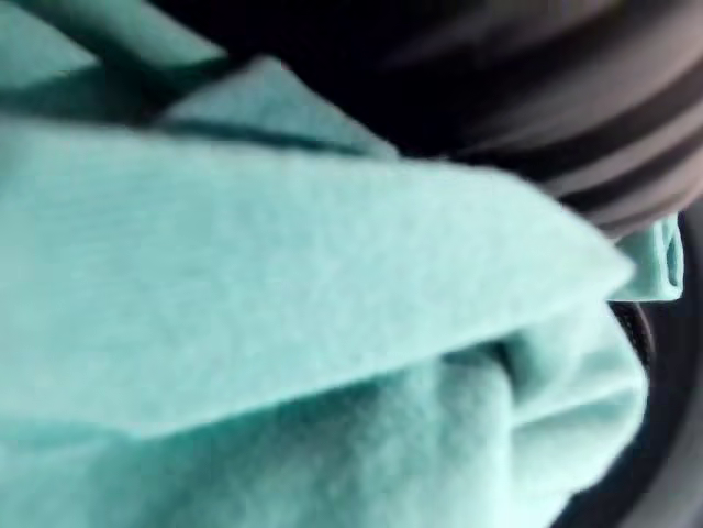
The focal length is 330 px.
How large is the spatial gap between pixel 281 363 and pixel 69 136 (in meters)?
0.033

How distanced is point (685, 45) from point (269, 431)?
0.120 m

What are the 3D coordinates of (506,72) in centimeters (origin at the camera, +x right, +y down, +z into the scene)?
(2.4, -3.3, 5.4)

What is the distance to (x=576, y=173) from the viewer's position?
2.57 inches

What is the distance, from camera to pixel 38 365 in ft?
0.112

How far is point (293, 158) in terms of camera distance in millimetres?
40

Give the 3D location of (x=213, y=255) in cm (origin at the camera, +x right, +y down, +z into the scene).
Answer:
(-1.7, -0.2, 3.8)

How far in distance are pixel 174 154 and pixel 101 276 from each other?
0.050ft

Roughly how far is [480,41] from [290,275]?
0.152ft

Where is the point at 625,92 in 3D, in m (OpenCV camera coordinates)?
(0.059, -0.040, 0.074)

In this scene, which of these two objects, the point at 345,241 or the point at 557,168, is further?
the point at 557,168

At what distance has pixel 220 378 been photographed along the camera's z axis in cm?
4.0

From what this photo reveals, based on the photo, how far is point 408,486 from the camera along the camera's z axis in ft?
0.143

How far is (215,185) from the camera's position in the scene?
0.038 m

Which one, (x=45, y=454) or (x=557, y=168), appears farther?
(x=557, y=168)

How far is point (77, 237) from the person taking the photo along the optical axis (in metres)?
0.035

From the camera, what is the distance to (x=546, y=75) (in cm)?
5.5

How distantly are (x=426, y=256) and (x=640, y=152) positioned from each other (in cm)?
8.7

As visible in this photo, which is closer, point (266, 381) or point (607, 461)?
point (266, 381)

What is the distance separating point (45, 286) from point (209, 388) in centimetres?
2.0

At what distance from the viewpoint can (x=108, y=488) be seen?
0.125ft
